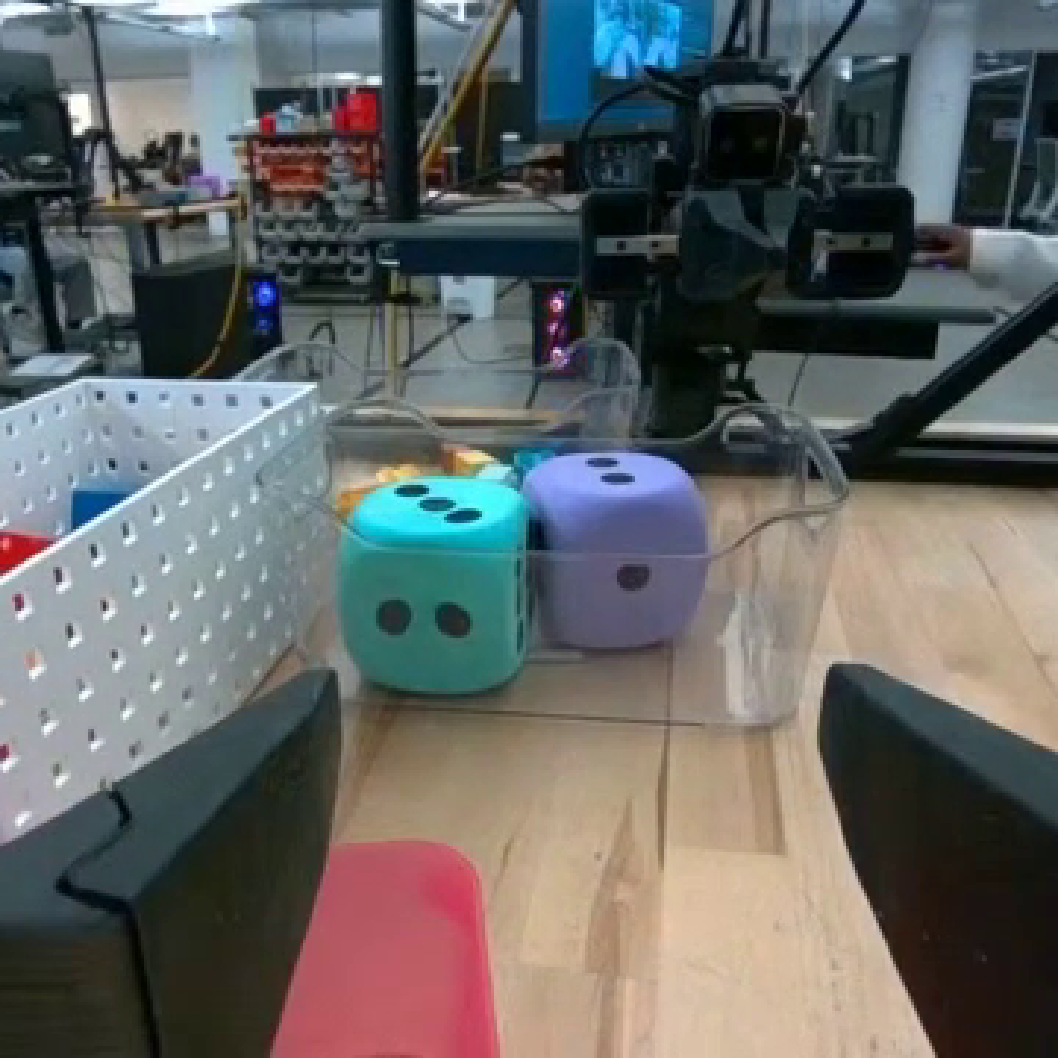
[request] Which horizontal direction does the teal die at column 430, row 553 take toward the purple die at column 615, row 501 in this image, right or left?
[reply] right
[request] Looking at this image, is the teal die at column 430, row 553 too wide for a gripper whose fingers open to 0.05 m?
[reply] Yep.
